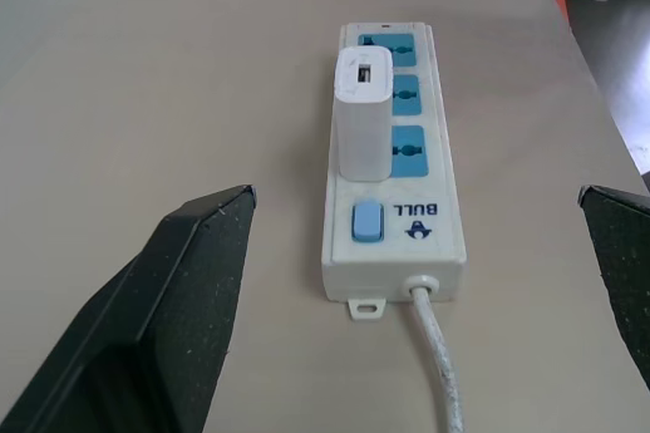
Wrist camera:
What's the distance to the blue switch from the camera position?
About 0.200 m.

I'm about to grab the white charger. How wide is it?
About 0.023 m.

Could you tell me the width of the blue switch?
About 0.013 m.

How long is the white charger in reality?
About 0.057 m.

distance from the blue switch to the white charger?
About 0.045 m.

